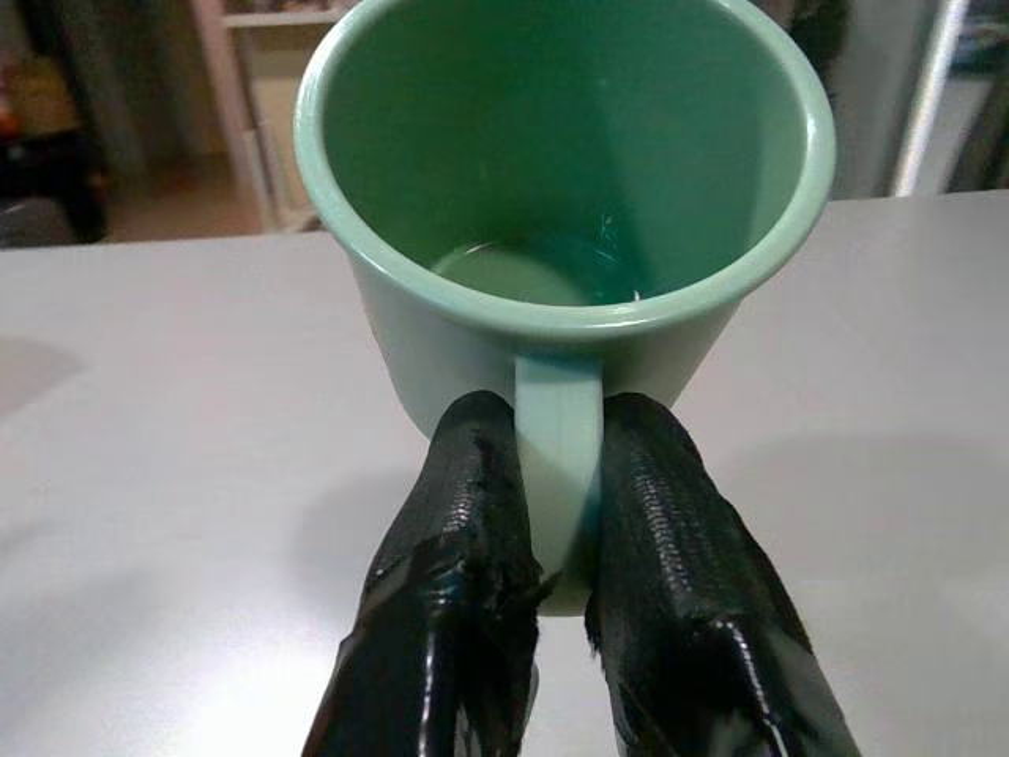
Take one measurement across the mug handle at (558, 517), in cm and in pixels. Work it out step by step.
Actual size ≈ 3.3 cm
Endpoints: (558, 357), (558, 614)
Size in pixels = 614 - 357 = 257 px
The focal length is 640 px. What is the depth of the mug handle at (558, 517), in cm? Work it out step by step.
Depth = focal length × actual size / size in pixels = 640 × 3.3 / 257 = 8.2 cm
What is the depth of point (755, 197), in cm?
11.0
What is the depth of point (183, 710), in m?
0.220
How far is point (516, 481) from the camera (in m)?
0.072
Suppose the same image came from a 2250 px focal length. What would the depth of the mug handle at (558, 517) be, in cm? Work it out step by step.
Depth = focal length × actual size / size in pixels = 2250 × 3.3 / 257 = 28.9 cm
